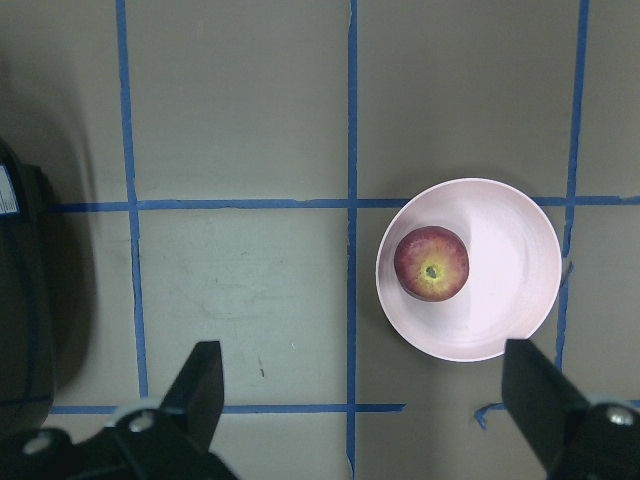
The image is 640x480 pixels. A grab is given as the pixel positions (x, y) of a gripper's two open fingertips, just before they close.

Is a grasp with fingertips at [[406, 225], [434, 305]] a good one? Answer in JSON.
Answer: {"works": true}

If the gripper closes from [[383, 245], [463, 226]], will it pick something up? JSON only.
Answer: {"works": false, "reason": "slips"}

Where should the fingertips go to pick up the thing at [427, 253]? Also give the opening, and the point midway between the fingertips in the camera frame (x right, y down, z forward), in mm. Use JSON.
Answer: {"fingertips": [[399, 295], [458, 227]], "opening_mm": 90, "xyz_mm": [101, 24, 470]}

